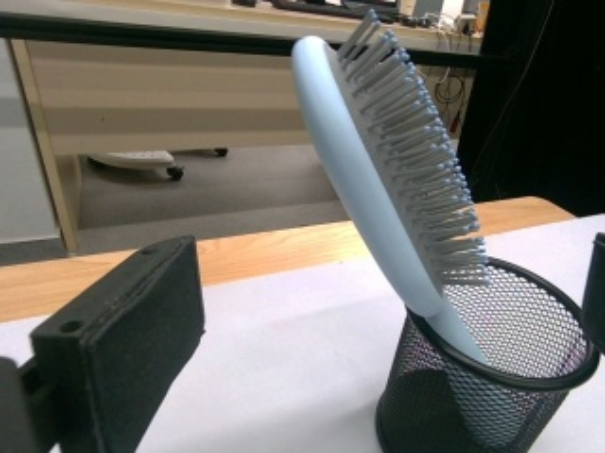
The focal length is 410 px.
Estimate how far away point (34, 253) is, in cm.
119.7
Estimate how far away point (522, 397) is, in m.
0.164
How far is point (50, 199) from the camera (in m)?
1.176
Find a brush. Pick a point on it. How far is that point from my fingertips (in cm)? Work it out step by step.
Where the fingertips would meet: pixel (383, 253), depth ~ 11.4 cm
Brush: pixel (371, 117), depth ~ 12.6 cm
Forward = object depth - fingertip depth = 12.6 - 11.4 = 1.2 cm
Right of the fingertips ~ -0.3 cm
Down from the fingertips ~ -4.1 cm
Straight-line distance = sqrt(forward**2 + right**2 + down**2) = sqrt(1.2**2 + (-0.3)**2 + (-4.1)**2) = 4.3 cm
